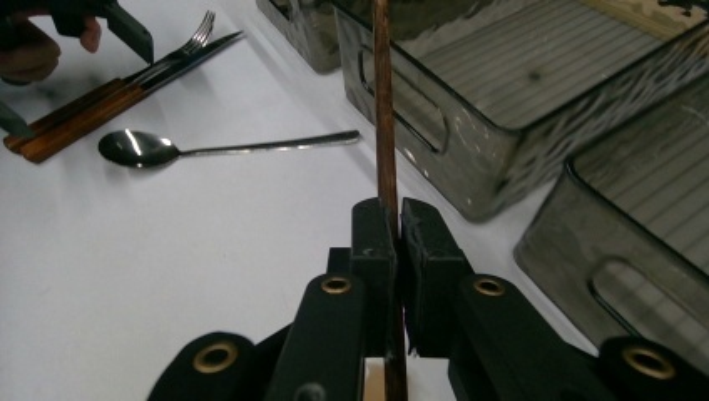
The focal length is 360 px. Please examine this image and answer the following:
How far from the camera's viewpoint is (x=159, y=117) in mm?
295

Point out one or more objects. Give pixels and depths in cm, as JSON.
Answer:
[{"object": "thin brown chopstick", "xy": [385, 101], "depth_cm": 9.9}]

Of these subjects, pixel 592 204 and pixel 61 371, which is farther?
pixel 61 371

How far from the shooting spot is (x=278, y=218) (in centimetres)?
22.7

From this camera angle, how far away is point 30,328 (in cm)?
20.1

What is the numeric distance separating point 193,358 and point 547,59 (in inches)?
12.80

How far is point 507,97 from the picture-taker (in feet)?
0.881

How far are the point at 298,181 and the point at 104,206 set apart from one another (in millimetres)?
135

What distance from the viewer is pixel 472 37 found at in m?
0.315

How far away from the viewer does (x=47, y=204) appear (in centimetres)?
25.2

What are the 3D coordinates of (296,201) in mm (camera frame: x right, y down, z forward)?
(-37, 1, 233)

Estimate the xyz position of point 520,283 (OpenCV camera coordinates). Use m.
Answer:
(0.087, 0.043, 0.189)

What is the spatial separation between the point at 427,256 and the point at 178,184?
0.226 m

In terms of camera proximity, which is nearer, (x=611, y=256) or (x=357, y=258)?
(x=357, y=258)

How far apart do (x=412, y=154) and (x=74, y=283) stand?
0.717ft

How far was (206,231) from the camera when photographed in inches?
8.92

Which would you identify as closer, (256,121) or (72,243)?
(72,243)

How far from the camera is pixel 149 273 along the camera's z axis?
21.4 cm
